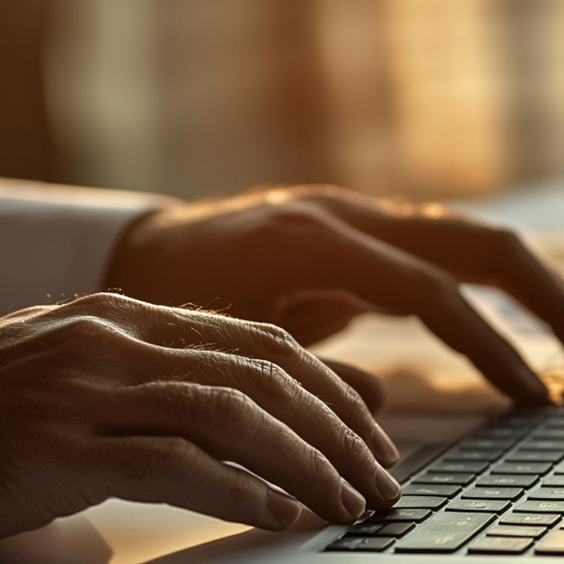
The black key at (445, 533) has a depth from the camera of five hundred thirty-seven millimetres.
The range from the camera to the laptop keyboard at (563, 464) is six hundred nine millimetres.
The spot at (316, 421) has a depth from the camera of five hundred fifty-five millimetres.
In camera coordinates, the spot at (229, 415) has a depth of five hundred thirty-six millimetres.
